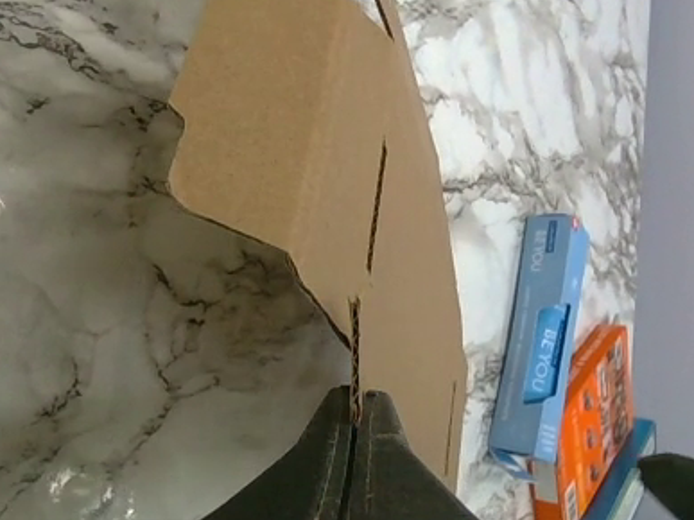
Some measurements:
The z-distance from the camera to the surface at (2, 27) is 0.198 metres.
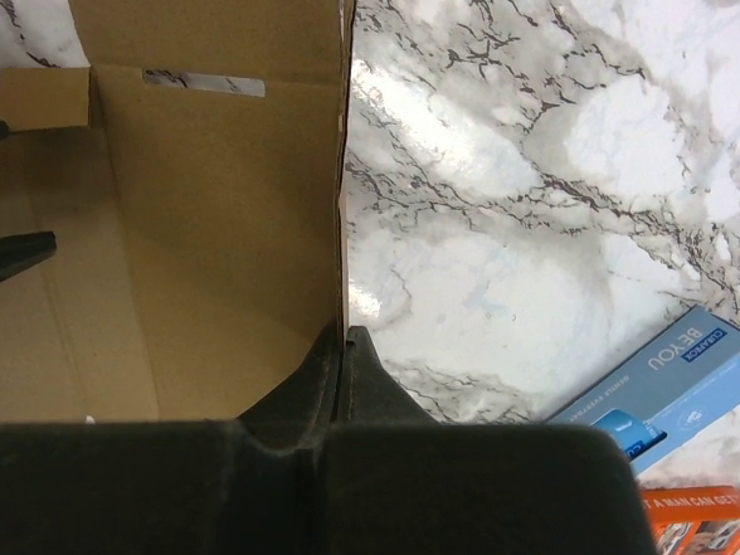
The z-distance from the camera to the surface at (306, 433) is 0.073 metres.
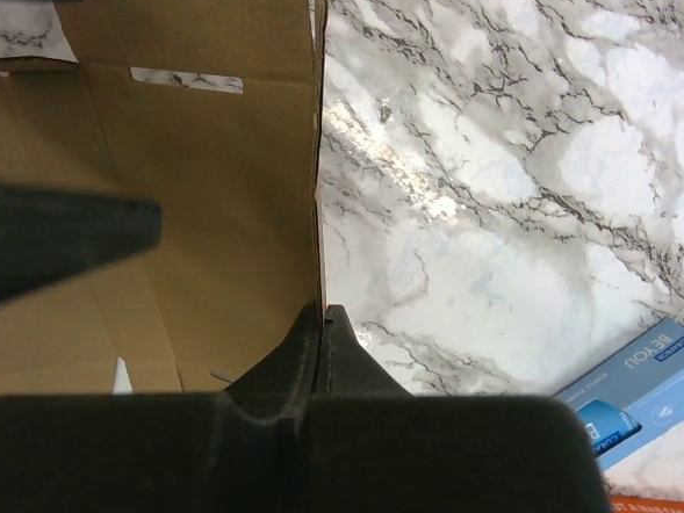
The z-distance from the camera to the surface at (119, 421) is 0.033 metres.
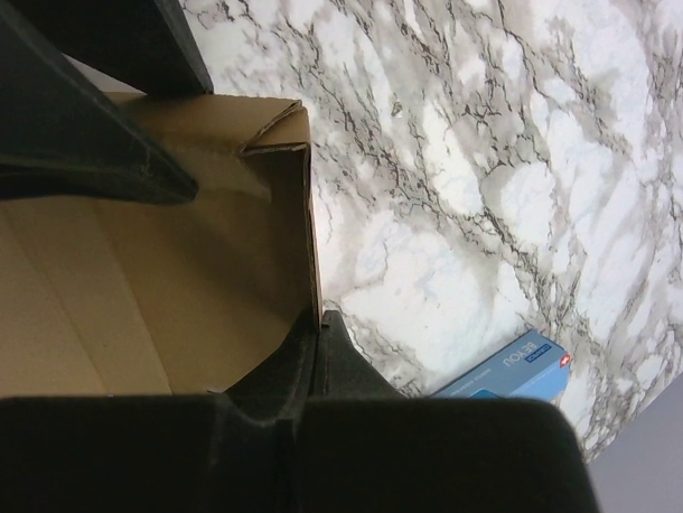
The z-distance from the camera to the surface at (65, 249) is 0.164 metres.
